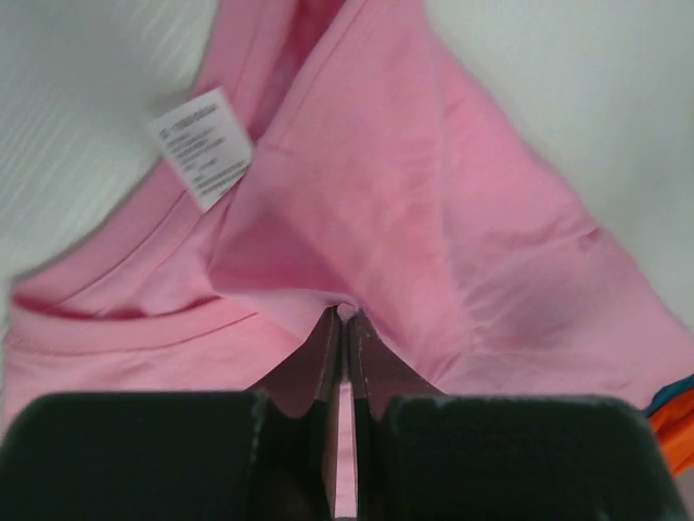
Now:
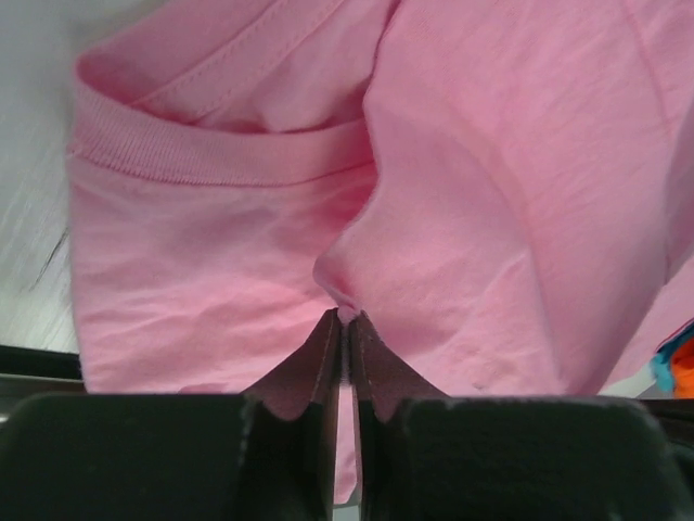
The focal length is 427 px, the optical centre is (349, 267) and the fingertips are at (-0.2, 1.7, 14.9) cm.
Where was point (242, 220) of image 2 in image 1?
[131, 372]
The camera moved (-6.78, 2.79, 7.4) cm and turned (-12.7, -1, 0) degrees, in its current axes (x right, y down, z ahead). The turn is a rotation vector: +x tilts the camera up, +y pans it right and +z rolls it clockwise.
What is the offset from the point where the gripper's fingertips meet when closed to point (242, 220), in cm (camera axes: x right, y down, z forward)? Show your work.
Match in image 1: (131, 372)
Lens distortion: small
With the camera's turn undone = (131, 372) rotated by (12.7, 1, 0) degrees = (146, 275)
Parallax in x = 146 − 242 = -96 px
Pixels from centre = 146 − 349 = -203 px
Depth = (focal length × move right − pixels from centre × move ahead) ÷ parallax = (427 × (-6.78) − (-203) × 7.4) ÷ (-96) = (-2895.06 − (-1502.2)) ÷ (-96) = -1392.86 ÷ (-96) = 14.5 cm
Right of the camera = (x − centre x) × depth ÷ focal length = (242 − 349) × 14.5 ÷ 427 = -3.6 cm
Down from the camera = (y − centre y) × depth ÷ focal length = (220 − 267) × 14.5 ÷ 427 = -1.6 cm
From the fingertips = (right, down, depth) − fingertips = (-3.6, -1.6, 14.5) − (-0.2, 1.7, 14.9) = (-3.4, -3.3, -0.4) cm
Would the fingertips close on that exact spot? no
